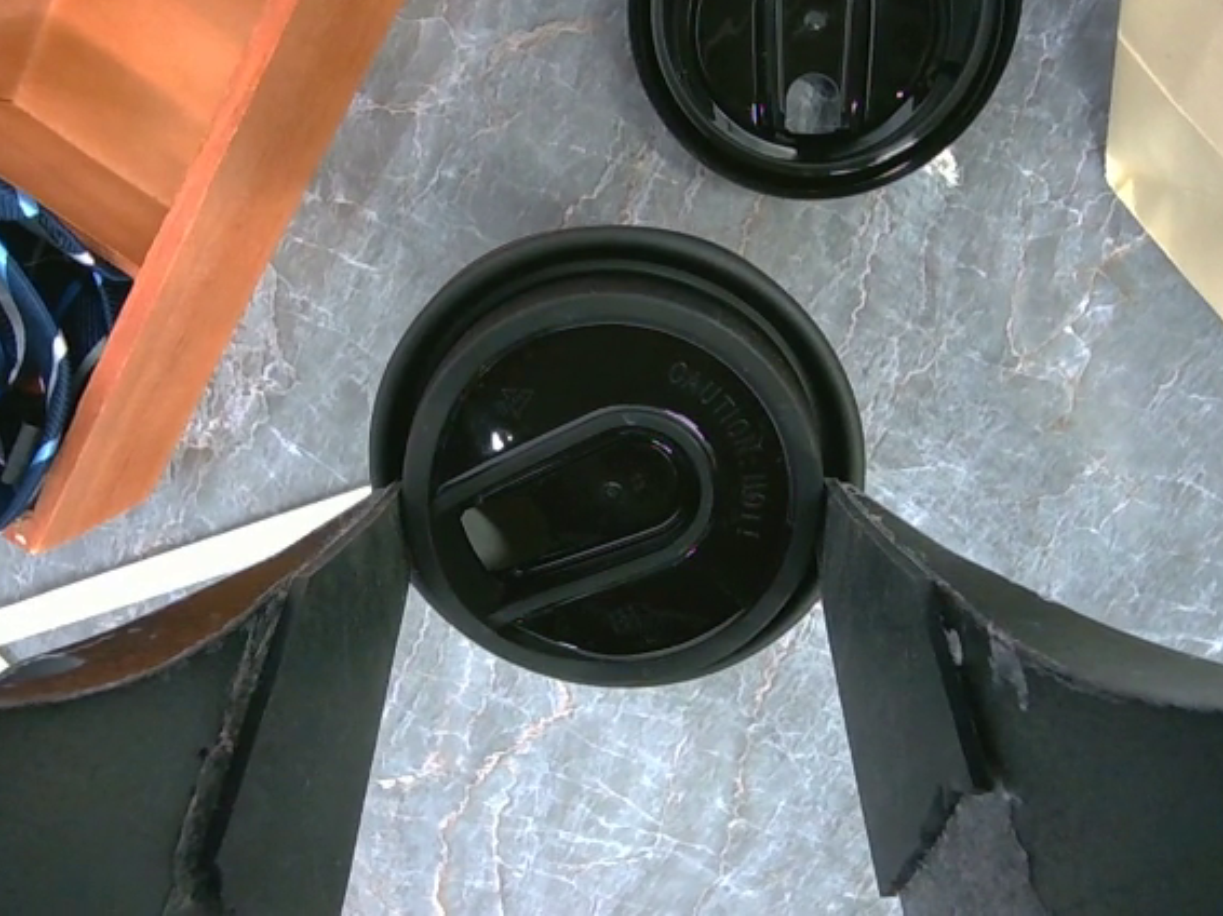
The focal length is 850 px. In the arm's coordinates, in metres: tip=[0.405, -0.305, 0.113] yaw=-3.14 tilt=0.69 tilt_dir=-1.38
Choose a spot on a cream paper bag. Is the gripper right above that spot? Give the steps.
Cream paper bag: pixel (1204, 147)
Going straight down, the gripper lands at: (614, 506)
Gap right in the image ≈ 0.135 m
Gap up in the image ≈ 0.068 m
Image right, in the arm's axes = (cos(yaw), sin(yaw)) = (cos(-3.14), sin(-3.14)) = (-1.000, -0.002)
Image up, in the arm's axes = (-sin(yaw), cos(yaw)) = (0.002, -1.000)
Move = gap right · image right + gap up · image up = 0.135 · (-1.000, -0.002) + 0.068 · (0.002, -1.000) = (-0.135, -0.068) m
Target = tip + move = (0.405, -0.305) + (-0.135, -0.068) = (0.270, -0.373) m
Distance to move = √((-0.135)² + (-0.068)²) = 0.151 m
Lined up (within 0.02 m)? 0.151 ≥ 0.02, so no
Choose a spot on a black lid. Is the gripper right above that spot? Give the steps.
Black lid: pixel (824, 24)
Going straight down, the gripper lands at: (614, 506)
Gap right in the image ≈ 0.039 m
Gap up in the image ≈ 0.098 m
Image right, in the arm's axes = (cos(yaw), sin(yaw)) = (cos(-3.14), sin(-3.14)) = (-1.000, -0.002)
Image up, in the arm's axes = (-sin(yaw), cos(yaw)) = (0.002, -1.000)
Move = gap right · image right + gap up · image up = 0.039 · (-1.000, -0.002) + 0.098 · (0.002, -1.000) = (-0.039, -0.098) m
Target = tip + move = (0.405, -0.305) + (-0.039, -0.098) = (0.366, -0.403) m
Distance to move = √((-0.039)² + (-0.098)²) = 0.105 m
Lined up (within 0.02 m)? 0.105 ≥ 0.02, so no
